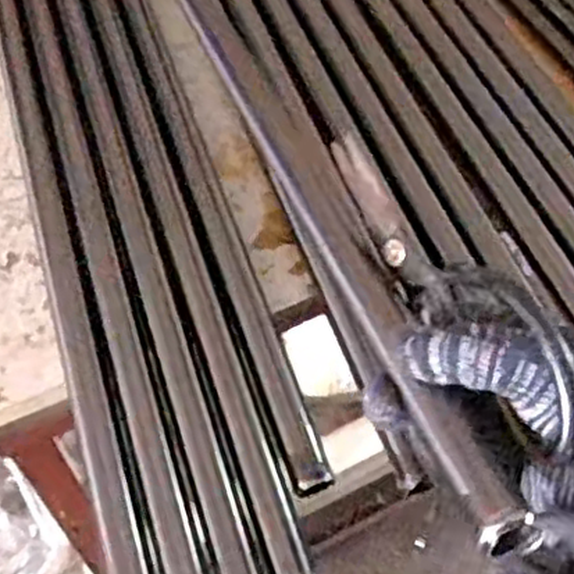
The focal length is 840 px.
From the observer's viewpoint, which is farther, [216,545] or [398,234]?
[216,545]

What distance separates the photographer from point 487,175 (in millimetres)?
590

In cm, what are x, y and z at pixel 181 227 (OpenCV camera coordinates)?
(-6.9, -4.0, 55.5)

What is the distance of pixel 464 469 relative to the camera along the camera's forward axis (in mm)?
322

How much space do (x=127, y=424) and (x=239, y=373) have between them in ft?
0.232

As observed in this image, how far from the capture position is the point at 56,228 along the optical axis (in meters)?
0.560

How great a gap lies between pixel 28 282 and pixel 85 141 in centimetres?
11.2

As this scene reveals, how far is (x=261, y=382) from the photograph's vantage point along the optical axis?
1.625ft

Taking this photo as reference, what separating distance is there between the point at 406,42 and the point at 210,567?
437mm

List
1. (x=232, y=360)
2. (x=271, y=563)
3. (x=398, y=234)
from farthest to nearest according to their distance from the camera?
(x=232, y=360), (x=271, y=563), (x=398, y=234)

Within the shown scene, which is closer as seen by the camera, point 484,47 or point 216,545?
point 216,545

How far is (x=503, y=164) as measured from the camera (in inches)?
23.47

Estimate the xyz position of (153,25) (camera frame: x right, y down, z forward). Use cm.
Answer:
(-10.8, -21.2, 68.1)

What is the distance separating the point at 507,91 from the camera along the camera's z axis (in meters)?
0.628

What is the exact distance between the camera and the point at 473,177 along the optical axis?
58.8cm

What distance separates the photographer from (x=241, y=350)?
0.506 m

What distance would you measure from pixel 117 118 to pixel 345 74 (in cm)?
18.0

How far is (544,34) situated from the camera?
677 mm

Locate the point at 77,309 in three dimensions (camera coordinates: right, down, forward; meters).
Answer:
(-0.130, 0.014, 0.525)

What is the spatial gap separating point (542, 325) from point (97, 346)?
28.0cm

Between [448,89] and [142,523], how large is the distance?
38.4cm

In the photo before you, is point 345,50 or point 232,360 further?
point 345,50

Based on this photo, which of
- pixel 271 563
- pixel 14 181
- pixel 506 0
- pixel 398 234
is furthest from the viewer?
pixel 506 0
